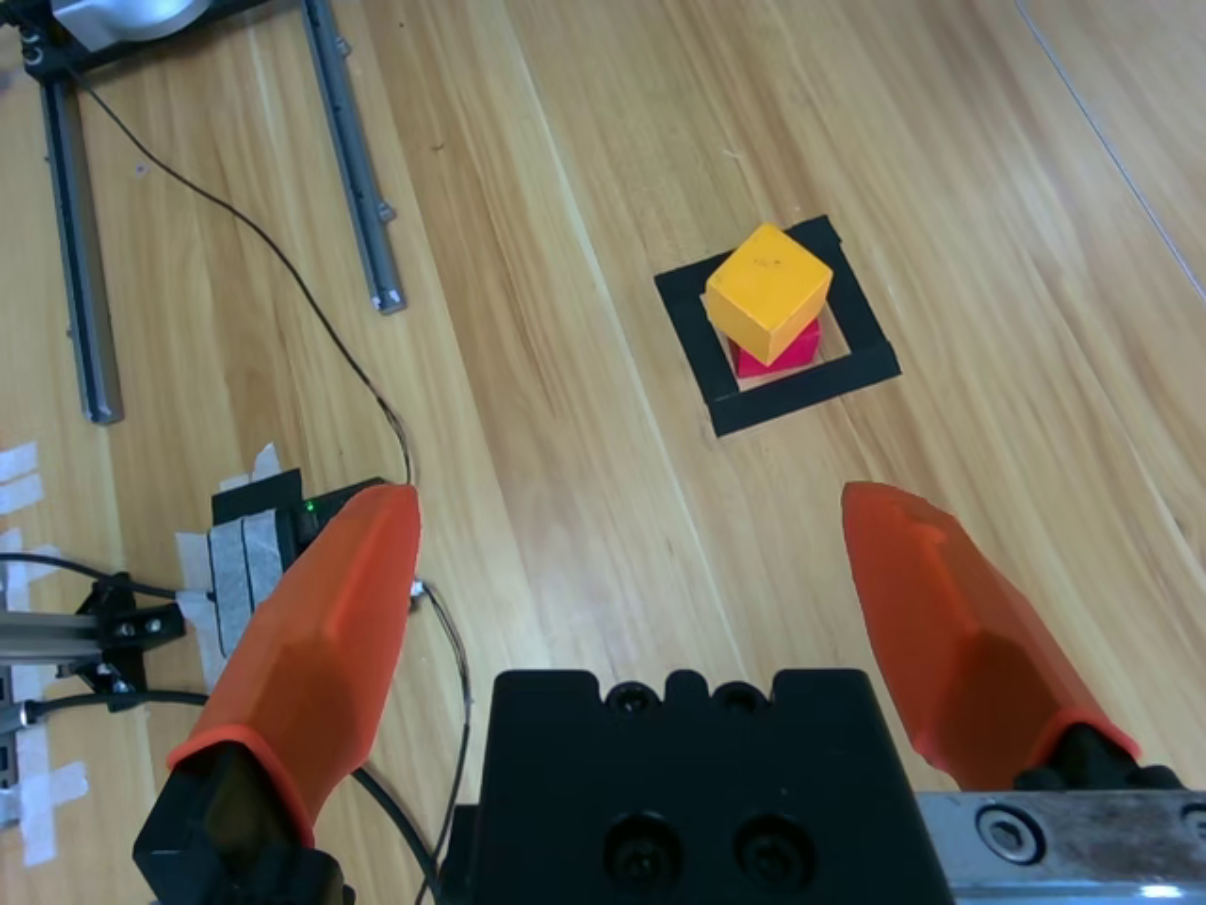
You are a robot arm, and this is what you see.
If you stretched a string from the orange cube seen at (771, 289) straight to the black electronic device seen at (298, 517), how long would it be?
27.4 centimetres

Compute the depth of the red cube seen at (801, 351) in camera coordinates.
37.8 centimetres

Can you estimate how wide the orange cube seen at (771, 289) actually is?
5.1 centimetres

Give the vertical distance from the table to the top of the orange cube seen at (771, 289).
7.9 centimetres

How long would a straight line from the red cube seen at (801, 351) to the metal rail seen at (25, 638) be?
40.0 centimetres

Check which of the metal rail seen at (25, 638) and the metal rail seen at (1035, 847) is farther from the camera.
the metal rail seen at (25, 638)

